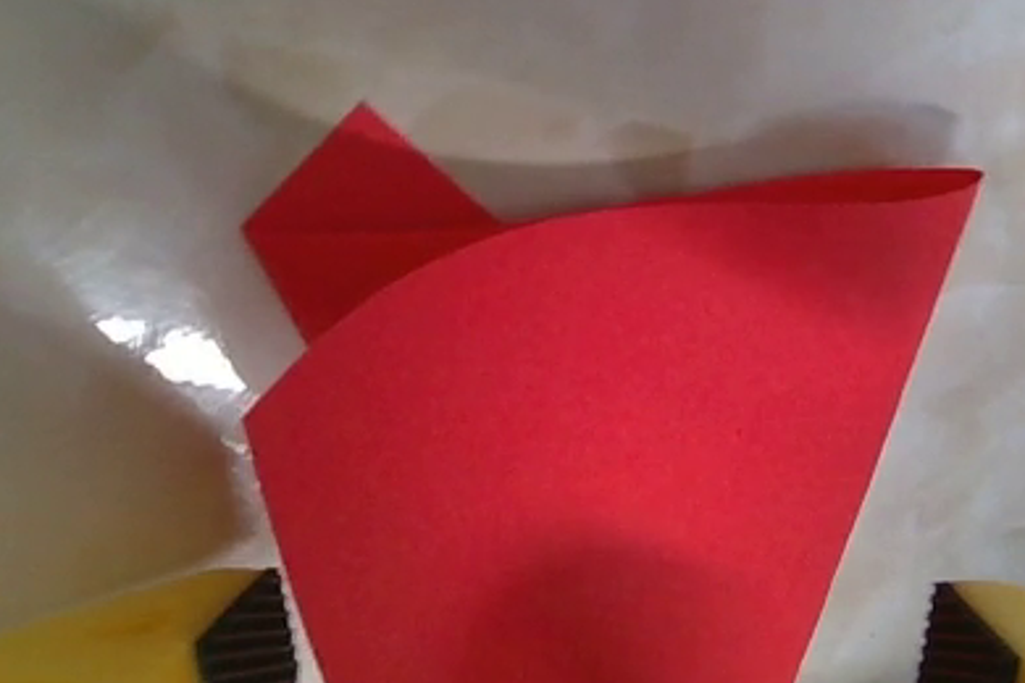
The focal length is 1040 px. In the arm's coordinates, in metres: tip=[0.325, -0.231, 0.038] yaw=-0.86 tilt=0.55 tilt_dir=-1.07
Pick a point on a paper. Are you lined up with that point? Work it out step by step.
Paper: at (592, 476)
Where the gripper would land: (521, 502)
Error right in the picture: about 0.009 m
Error up in the picture: about -0.001 m
Picture right, in the arm's axes = (cos(yaw), sin(yaw)) = (cos(-0.86), sin(-0.86)) = (0.652, -0.758)
Picture up, in the arm's axes = (-sin(yaw), cos(yaw)) = (0.758, 0.652)
Move = error right * picture right + error up * picture up = 0.009 * (0.652, -0.758) + (-0.001) * (0.758, 0.652) = (0.005, -0.007) m
Goal = tip + move = (0.325, -0.231) + (0.005, -0.007) = (0.330, -0.238) m
Length of the move = sqrt(0.005^2 + (-0.007)^2) = 0.009 m
Lined up (within 0.02 m)? 0.009 < 0.02, so yes
